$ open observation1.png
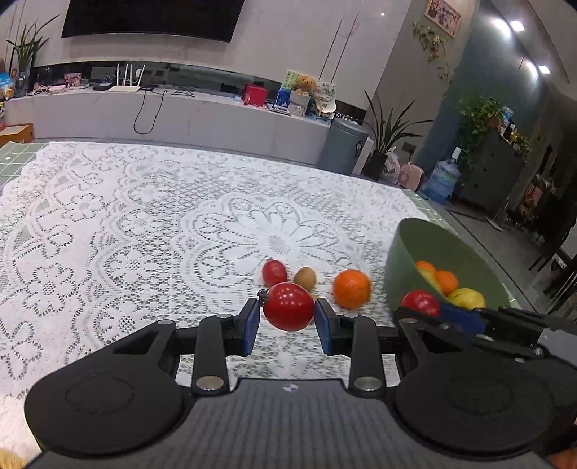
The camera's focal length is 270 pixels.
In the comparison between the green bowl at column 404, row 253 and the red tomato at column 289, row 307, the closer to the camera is the red tomato.
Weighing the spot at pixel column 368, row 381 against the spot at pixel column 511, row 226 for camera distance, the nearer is the spot at pixel column 368, row 381.
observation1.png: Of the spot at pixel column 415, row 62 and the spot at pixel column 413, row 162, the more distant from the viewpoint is the spot at pixel column 413, row 162.
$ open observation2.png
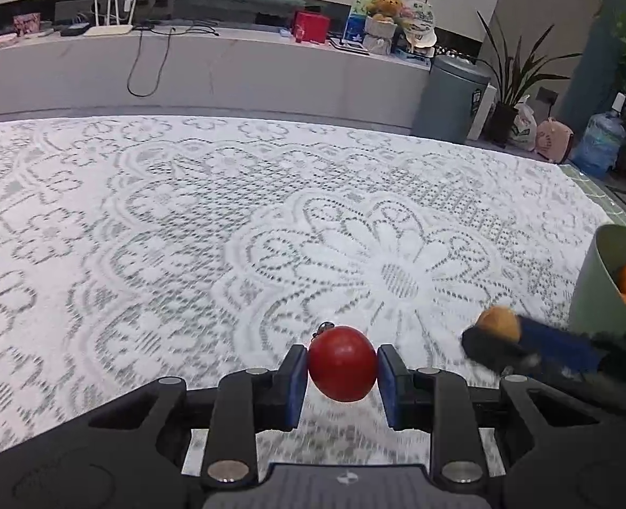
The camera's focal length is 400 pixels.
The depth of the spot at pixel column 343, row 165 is 0.42m.
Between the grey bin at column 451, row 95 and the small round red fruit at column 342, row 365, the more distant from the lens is the grey bin.
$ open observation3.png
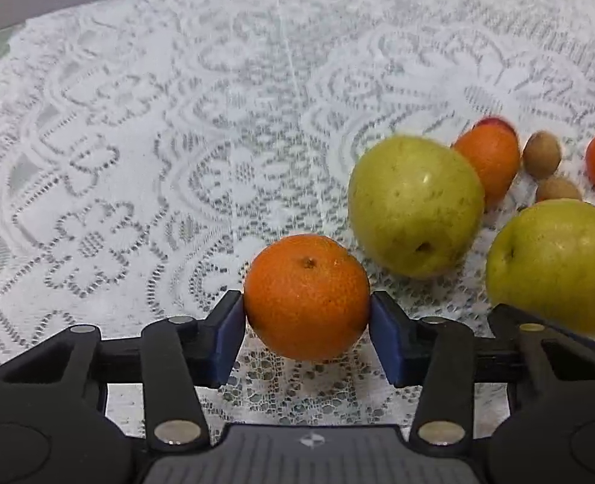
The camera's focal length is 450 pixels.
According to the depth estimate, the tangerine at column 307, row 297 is 0.14m from the camera.
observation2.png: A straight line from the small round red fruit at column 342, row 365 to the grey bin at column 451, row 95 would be 1.60m long.
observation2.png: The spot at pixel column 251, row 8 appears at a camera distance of 1.54m.
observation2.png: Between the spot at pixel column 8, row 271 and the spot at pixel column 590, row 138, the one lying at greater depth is the spot at pixel column 590, row 138.
